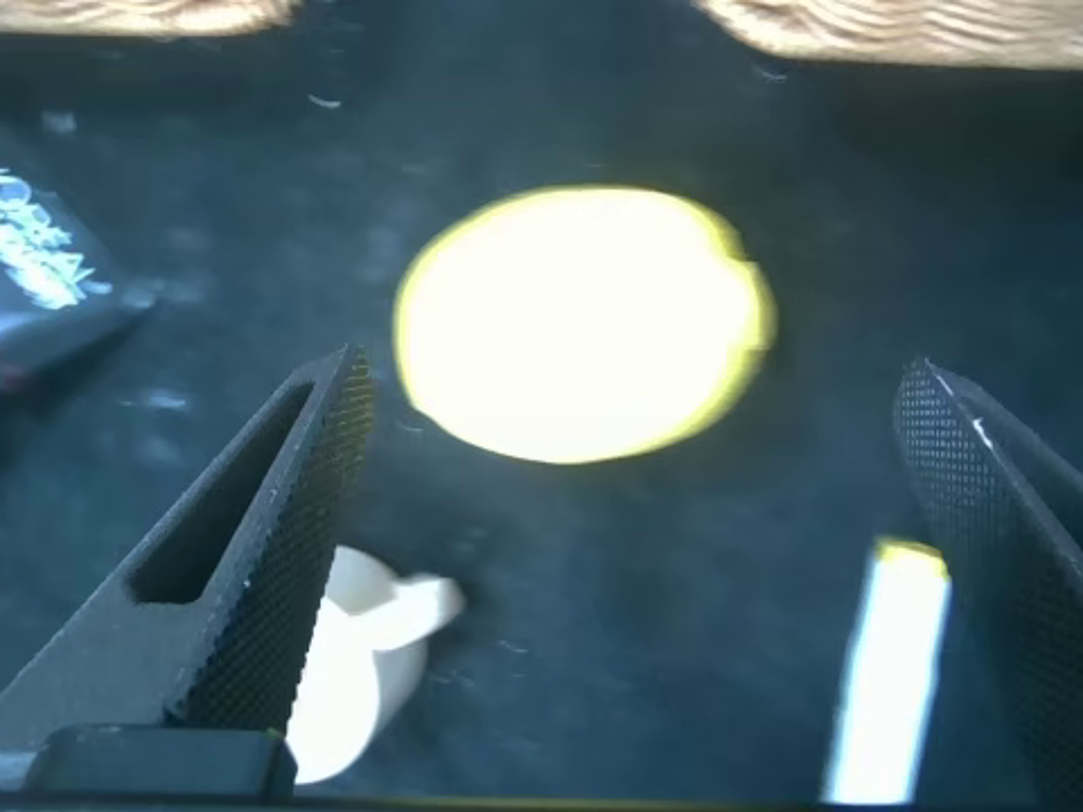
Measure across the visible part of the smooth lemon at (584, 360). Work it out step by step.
Physical size ~ 5.8 cm
Endpoints: (584, 186), (584, 463)
Size in the image = 463 - 186 = 277 px
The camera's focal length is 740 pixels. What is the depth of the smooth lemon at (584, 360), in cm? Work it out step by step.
Depth = focal length * physical size / size in the image = 740 * 5.8 / 277 = 15.5 cm
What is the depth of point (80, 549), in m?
0.239
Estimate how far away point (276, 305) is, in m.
0.215
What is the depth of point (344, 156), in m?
0.206
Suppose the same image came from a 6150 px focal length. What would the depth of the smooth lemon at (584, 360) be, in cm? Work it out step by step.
Depth = focal length * physical size / size in the image = 6150 * 5.8 / 277 = 128.8 cm
